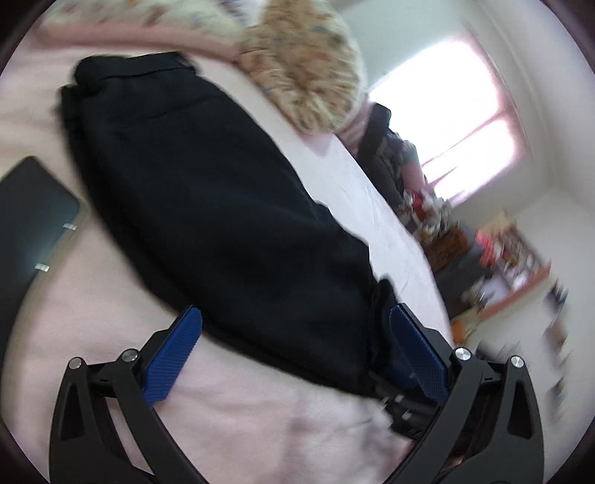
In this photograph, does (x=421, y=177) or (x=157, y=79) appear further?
(x=421, y=177)

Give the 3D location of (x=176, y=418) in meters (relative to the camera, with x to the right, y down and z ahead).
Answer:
(-0.060, 0.088, 0.077)

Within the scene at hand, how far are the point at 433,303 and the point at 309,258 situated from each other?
958mm

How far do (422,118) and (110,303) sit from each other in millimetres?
2666

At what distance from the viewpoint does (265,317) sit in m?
0.149

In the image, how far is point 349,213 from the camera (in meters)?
0.545

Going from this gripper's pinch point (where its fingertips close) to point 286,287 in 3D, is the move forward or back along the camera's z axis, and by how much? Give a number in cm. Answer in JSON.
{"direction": "forward", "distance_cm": 5.6}

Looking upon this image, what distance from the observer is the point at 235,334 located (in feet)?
0.446

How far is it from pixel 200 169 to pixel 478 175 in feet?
10.344

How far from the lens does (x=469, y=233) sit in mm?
1757

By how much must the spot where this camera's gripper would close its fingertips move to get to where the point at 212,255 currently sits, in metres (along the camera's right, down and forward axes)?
(-0.054, -0.027, 0.009)

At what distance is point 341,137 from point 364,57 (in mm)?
970

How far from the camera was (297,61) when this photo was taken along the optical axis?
527mm

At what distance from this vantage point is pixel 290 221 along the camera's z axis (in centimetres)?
22.0

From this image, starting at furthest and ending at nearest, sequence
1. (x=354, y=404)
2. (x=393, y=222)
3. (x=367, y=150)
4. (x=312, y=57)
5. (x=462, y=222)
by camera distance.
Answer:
(x=462, y=222), (x=367, y=150), (x=393, y=222), (x=312, y=57), (x=354, y=404)

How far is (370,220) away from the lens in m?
0.697

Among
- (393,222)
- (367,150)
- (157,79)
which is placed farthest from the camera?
(367,150)

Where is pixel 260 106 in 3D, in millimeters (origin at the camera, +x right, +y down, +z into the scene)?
(-85, -324, 469)

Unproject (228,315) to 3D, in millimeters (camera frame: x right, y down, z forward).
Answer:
(-42, 45, 132)

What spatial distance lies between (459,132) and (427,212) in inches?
40.93

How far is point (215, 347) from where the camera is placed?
0.397ft

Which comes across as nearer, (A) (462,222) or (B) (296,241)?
(B) (296,241)

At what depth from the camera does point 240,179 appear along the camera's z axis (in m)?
0.195

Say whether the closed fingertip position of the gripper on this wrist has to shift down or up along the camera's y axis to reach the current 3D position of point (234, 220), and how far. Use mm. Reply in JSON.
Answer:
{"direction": "up", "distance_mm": 51}

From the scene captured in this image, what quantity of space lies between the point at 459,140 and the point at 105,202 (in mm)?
2844

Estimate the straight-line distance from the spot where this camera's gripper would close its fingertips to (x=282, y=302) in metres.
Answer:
0.048

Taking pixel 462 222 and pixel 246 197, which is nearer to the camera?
pixel 246 197
